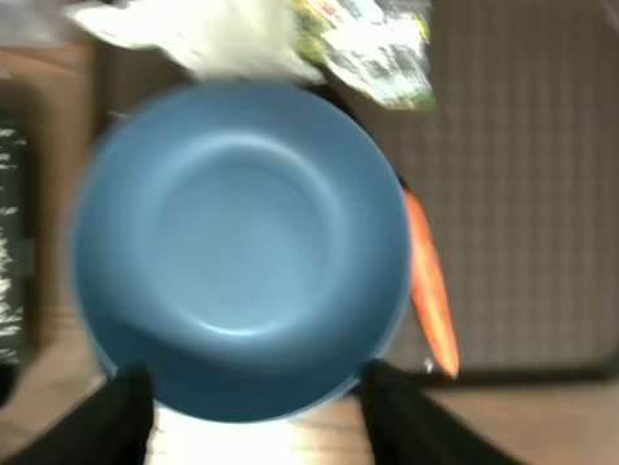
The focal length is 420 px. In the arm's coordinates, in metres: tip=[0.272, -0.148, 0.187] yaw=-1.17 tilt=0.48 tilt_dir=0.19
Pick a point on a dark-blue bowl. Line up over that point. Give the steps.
Dark-blue bowl: pixel (240, 252)
Going straight down, the gripper lands at: (220, 285)
Offset right in the image ≈ 0.013 m
Offset up in the image ≈ 0.023 m
Image right, in the arm's axes = (cos(yaw), sin(yaw)) = (cos(-1.17), sin(-1.17)) = (0.390, -0.921)
Image up, in the arm's axes = (-sin(yaw), cos(yaw)) = (0.921, 0.390)
Move = offset right * image right + offset up * image up = 0.013 * (0.390, -0.921) + 0.023 * (0.921, 0.390) = (0.026, -0.003) m
Goal = tip + move = (0.272, -0.148) + (0.026, -0.003) = (0.298, -0.151) m
Distance to move = sqrt(0.026^2 + (-0.003)^2) = 0.026 m
Lined up before the move (within 0.02 m)? 0.026 >= 0.02, so no
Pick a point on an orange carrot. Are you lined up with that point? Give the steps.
Orange carrot: pixel (428, 292)
Going straight down, the gripper lands at: (220, 285)
Offset right in the image ≈ 0.139 m
Offset up in the image ≈ -0.002 m
Image right, in the arm's axes = (cos(yaw), sin(yaw)) = (cos(-1.17), sin(-1.17)) = (0.390, -0.921)
Image up, in the arm's axes = (-sin(yaw), cos(yaw)) = (0.921, 0.390)
Move = offset right * image right + offset up * image up = 0.139 * (0.390, -0.921) + (-0.002) * (0.921, 0.390) = (0.052, -0.129) m
Goal = tip + move = (0.272, -0.148) + (0.052, -0.129) = (0.324, -0.277) m
Distance to move = sqrt(0.052^2 + (-0.129)^2) = 0.139 m
Lined up (within 0.02 m)? 0.139 >= 0.02, so no
